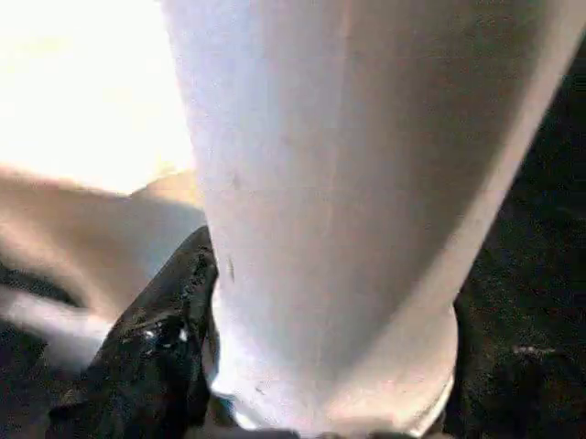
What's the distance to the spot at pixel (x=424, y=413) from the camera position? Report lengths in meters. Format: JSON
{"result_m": 0.073}

